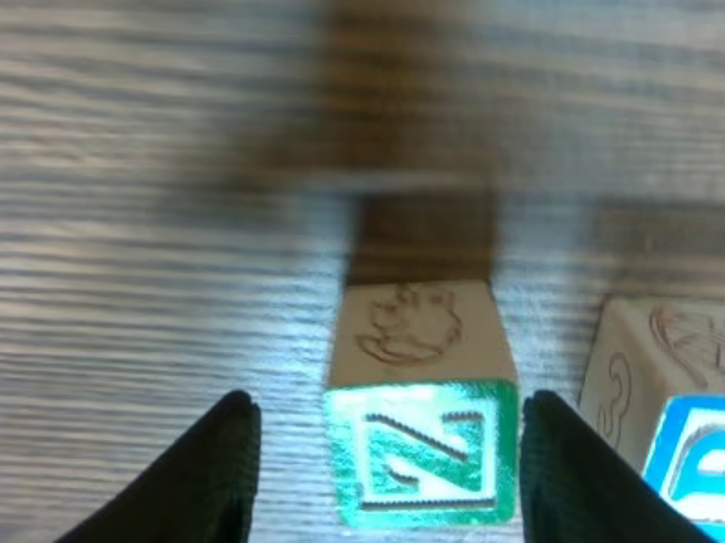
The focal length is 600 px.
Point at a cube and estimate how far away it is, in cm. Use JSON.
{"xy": [423, 380], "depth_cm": 8.7}
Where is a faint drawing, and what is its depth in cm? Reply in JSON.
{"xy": [413, 320], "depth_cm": 10.4}
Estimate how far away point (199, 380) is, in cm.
12.8
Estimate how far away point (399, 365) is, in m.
0.092
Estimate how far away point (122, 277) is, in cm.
11.9
